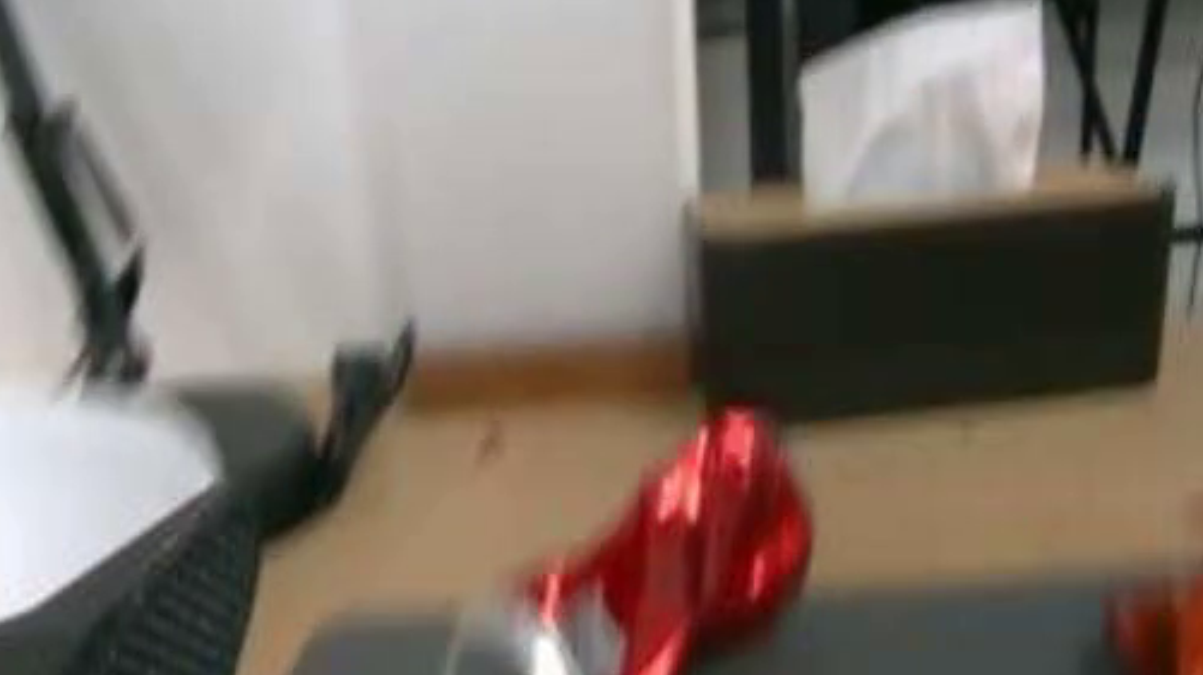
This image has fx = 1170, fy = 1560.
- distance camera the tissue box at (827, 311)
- Roughly 56.4 cm
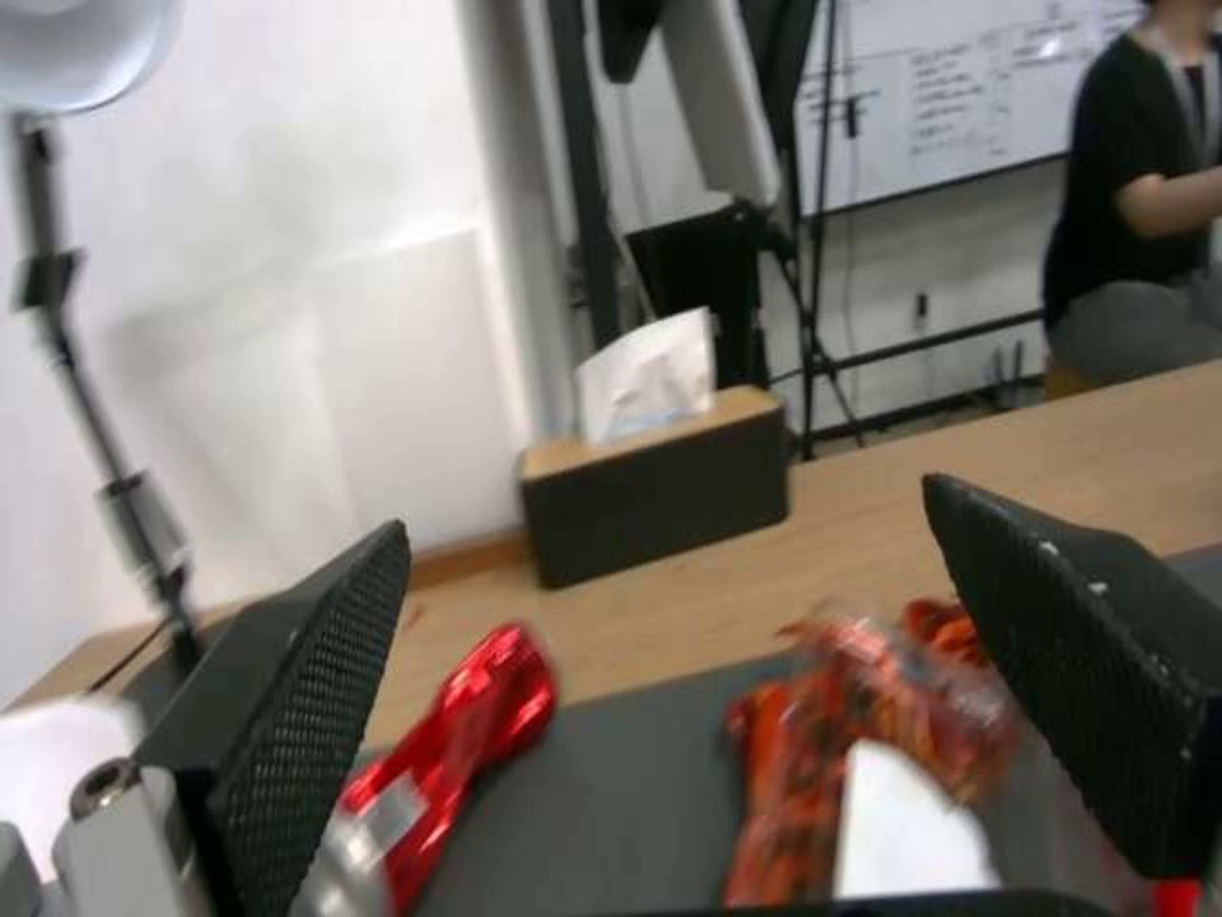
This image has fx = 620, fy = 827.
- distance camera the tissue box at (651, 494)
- Roughly 52.1 cm
